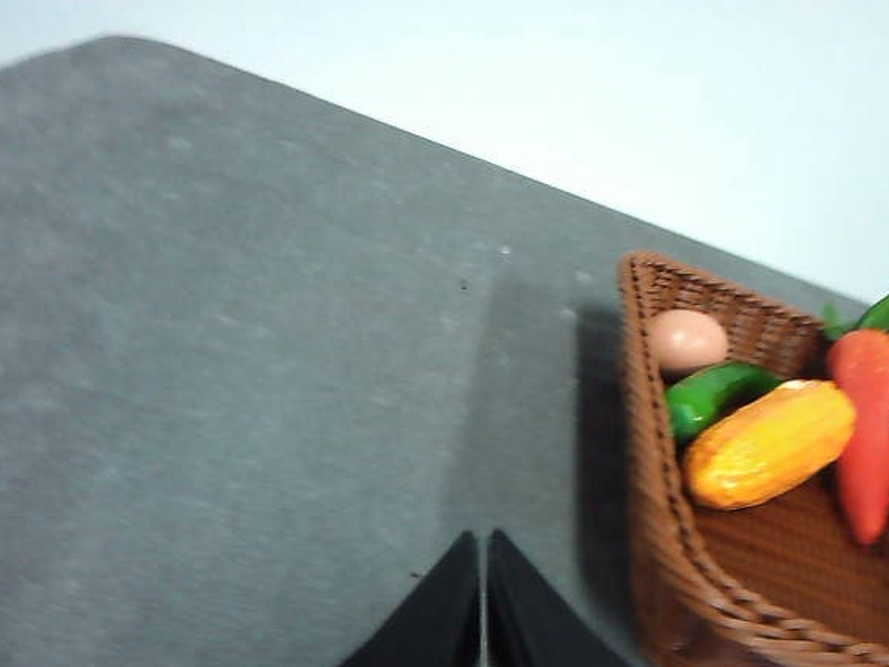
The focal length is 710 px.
Question: Putting the pale egg located at column 686, row 339 and the red-orange carrot located at column 869, row 428 in a lunchbox without changing their sideways order in the image, on which side does the red-orange carrot located at column 869, row 428 end up: left or right?
Answer: Right.

Question: Which direction, right or left in the image, do you nudge the red-orange carrot located at column 869, row 428 to move it nearer the green vegetable located at column 713, row 394?
Answer: Left.

